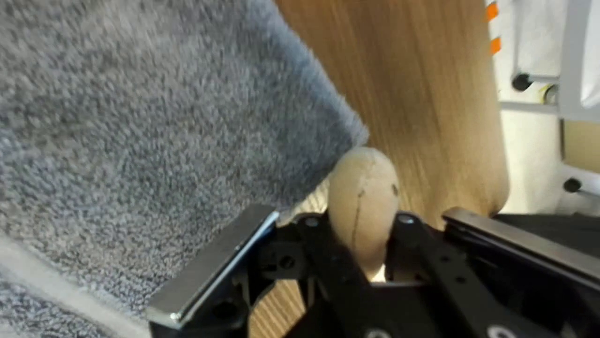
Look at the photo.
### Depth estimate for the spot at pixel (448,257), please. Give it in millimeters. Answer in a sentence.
The spot at pixel (448,257) sits about 98 mm away.

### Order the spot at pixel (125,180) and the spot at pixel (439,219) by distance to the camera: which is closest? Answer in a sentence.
The spot at pixel (125,180) is nearer the lens.

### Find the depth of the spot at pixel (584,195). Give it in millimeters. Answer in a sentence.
That's 1662 mm.

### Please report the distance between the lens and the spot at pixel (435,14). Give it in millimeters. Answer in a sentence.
The depth is 189 mm.

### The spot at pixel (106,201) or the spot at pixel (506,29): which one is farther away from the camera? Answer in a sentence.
The spot at pixel (506,29) is further away.

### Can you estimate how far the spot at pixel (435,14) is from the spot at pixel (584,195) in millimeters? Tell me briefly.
Approximately 1974 mm.

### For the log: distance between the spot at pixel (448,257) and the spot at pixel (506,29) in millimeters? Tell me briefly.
About 1241 mm apart.

